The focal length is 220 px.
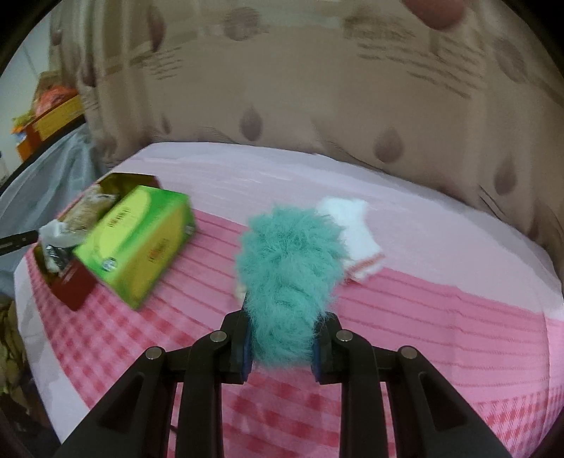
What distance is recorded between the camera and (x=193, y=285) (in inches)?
8.36

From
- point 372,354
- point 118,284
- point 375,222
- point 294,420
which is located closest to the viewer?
point 372,354

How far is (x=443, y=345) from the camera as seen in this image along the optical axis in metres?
0.150

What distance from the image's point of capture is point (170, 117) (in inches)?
18.41

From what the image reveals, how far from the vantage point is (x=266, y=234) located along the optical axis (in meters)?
0.114

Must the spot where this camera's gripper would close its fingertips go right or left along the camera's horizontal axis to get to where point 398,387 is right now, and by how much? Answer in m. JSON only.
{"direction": "right", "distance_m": 0.040}

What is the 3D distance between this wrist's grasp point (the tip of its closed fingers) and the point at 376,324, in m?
0.109

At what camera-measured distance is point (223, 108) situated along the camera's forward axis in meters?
0.405

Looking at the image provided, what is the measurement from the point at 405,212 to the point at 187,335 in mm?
320

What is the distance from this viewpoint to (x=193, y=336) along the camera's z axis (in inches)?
6.82

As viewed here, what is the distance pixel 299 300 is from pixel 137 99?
0.726m

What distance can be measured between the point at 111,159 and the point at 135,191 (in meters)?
0.540

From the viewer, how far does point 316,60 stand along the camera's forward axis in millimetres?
264

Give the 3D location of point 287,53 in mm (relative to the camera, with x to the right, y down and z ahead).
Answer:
(12, -318, 272)

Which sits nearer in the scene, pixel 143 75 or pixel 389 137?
pixel 389 137

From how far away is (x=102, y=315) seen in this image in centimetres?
17.8

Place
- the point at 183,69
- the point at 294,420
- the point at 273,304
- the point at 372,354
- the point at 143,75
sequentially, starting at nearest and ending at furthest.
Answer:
the point at 372,354 < the point at 273,304 < the point at 294,420 < the point at 183,69 < the point at 143,75

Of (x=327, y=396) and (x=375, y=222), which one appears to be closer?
(x=327, y=396)

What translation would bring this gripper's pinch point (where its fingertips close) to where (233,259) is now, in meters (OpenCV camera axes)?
(-0.054, -0.013, 0.105)

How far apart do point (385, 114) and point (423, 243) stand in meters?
0.199

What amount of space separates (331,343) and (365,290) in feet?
0.476

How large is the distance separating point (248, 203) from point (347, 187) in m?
0.155

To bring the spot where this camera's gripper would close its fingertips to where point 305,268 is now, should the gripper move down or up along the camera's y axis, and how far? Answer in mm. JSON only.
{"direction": "up", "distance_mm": 23}

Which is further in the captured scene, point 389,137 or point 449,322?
point 389,137

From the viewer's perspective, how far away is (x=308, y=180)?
340 millimetres

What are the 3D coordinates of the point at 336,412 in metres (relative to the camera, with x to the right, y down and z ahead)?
(0.044, 0.136, 0.125)

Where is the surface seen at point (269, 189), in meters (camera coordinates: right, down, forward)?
(-0.017, -0.075, 0.327)
